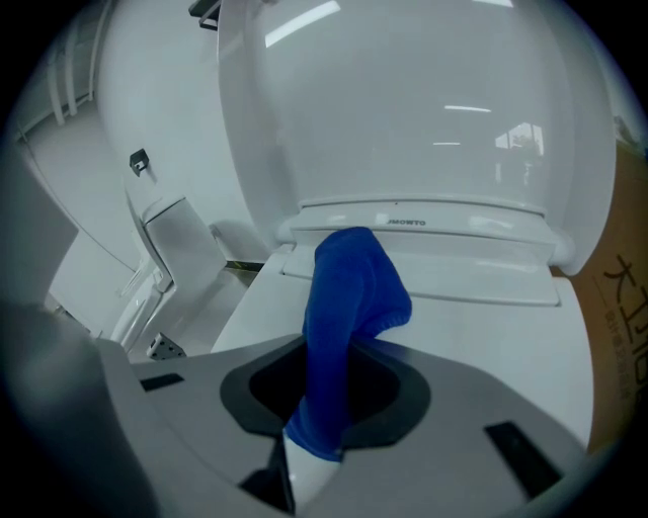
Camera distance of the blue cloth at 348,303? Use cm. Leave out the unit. 9.2
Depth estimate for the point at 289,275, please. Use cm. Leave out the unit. 17.2
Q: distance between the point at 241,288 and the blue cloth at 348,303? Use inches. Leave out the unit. 29.8
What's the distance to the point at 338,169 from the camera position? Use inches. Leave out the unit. 6.2
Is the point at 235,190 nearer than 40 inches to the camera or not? Yep
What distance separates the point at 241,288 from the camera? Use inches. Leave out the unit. 27.5
